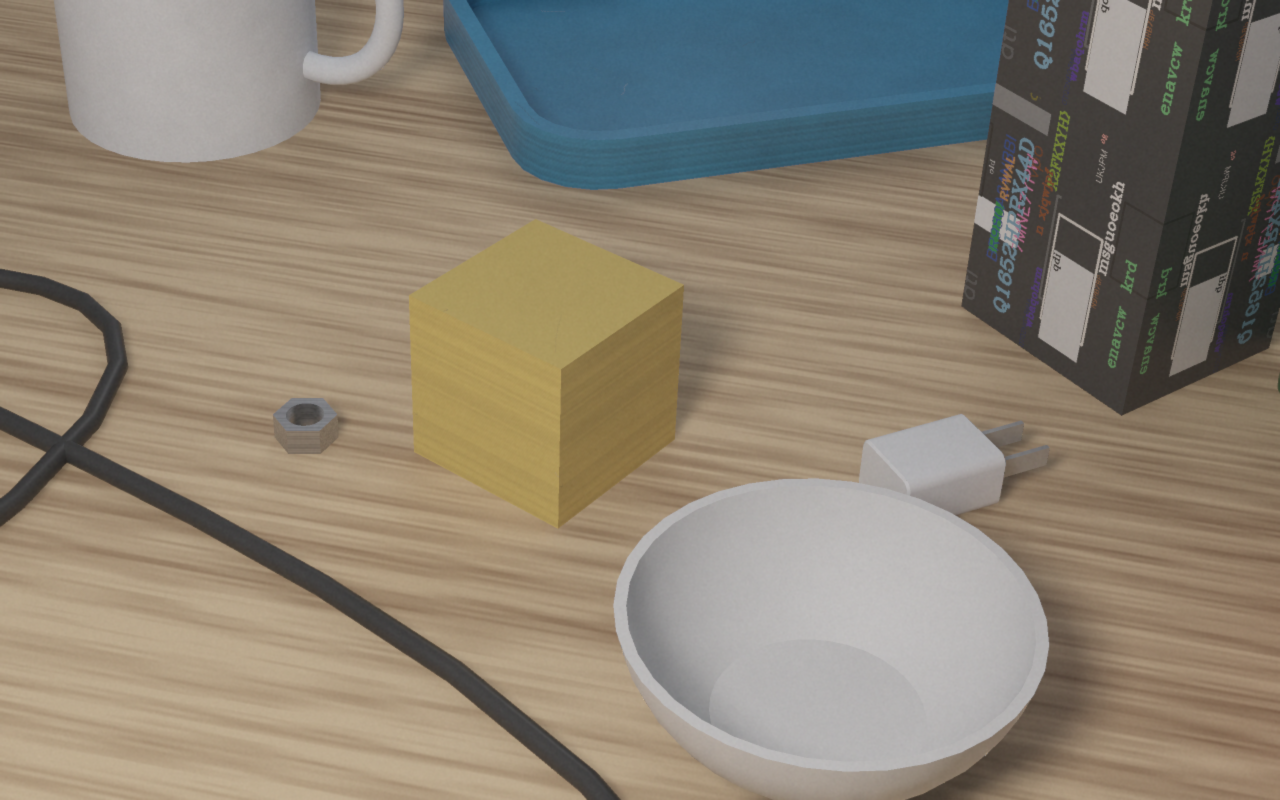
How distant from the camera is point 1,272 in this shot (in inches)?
25.59

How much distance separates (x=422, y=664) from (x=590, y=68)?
33.4 centimetres

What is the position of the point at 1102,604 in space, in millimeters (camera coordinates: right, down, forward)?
(124, 55, 550)

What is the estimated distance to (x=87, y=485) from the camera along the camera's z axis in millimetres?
575

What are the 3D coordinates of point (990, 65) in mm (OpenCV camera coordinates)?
(137, -131, 803)

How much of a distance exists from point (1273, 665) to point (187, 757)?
0.28m

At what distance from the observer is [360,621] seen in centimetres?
52.9

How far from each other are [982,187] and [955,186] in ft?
0.30

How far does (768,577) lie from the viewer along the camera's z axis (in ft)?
1.74

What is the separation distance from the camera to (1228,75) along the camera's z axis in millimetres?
562

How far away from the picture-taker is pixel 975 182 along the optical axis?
73.3cm

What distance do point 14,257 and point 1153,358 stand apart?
14.32 inches

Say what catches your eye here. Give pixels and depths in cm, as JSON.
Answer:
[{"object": "plug", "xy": [948, 462], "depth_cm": 56.8}, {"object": "block", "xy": [545, 369], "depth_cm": 53.9}]

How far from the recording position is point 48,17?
2.664 ft

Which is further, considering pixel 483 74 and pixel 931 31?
pixel 931 31

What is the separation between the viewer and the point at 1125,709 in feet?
1.70

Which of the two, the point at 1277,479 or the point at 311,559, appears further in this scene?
the point at 1277,479

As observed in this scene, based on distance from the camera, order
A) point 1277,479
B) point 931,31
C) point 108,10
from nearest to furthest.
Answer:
point 1277,479, point 108,10, point 931,31
